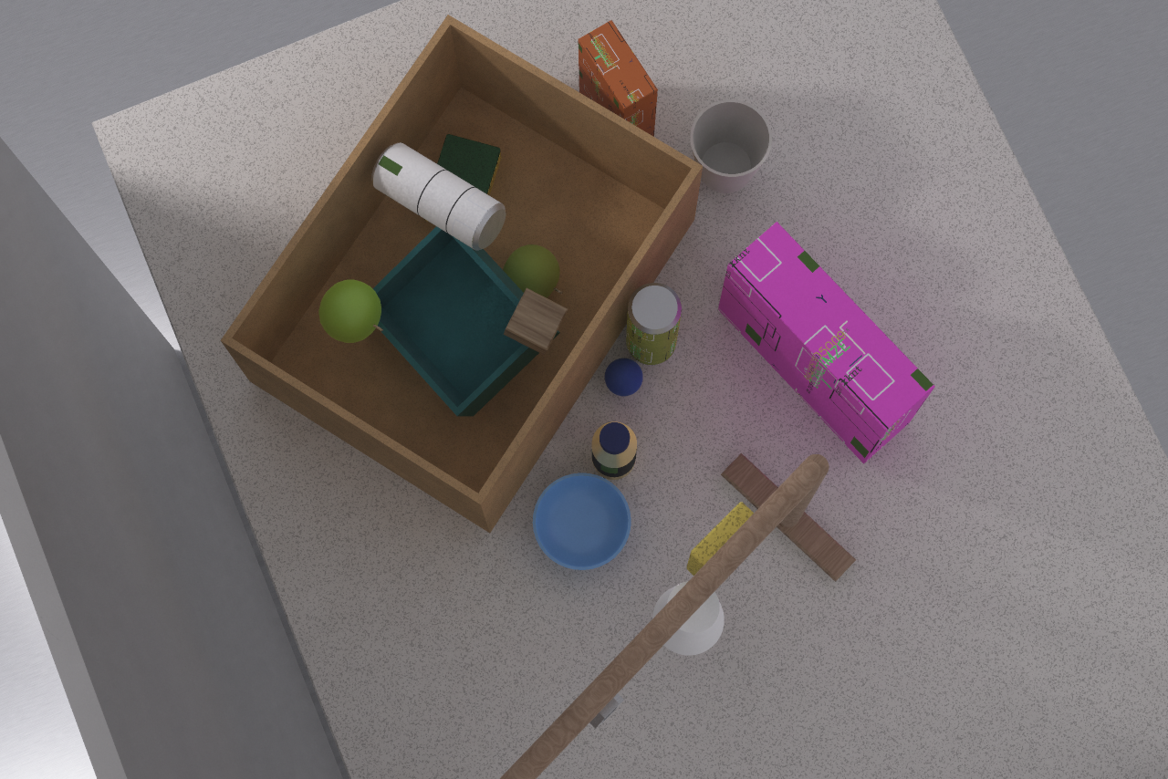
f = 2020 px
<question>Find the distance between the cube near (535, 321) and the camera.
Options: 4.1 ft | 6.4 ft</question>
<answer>6.4 ft</answer>
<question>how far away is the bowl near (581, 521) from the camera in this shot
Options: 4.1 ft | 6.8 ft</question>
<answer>6.8 ft</answer>
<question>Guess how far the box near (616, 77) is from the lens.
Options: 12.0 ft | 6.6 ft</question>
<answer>6.6 ft</answer>
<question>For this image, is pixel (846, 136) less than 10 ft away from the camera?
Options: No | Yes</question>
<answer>Yes</answer>
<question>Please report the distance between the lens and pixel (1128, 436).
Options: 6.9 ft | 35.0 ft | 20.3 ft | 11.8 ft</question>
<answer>6.9 ft</answer>
